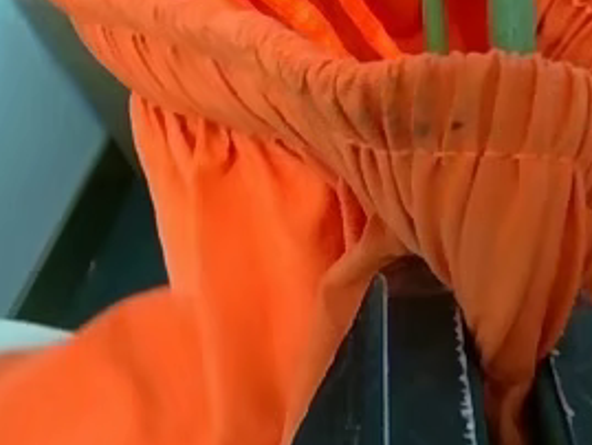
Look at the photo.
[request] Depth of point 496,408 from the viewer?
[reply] 7.1 cm
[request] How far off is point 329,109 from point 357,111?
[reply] 0.4 cm
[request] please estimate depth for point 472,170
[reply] 6.6 cm
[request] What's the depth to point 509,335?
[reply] 6.9 cm
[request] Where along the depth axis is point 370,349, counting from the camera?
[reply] 6.7 cm
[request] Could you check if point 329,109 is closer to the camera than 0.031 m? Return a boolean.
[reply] false
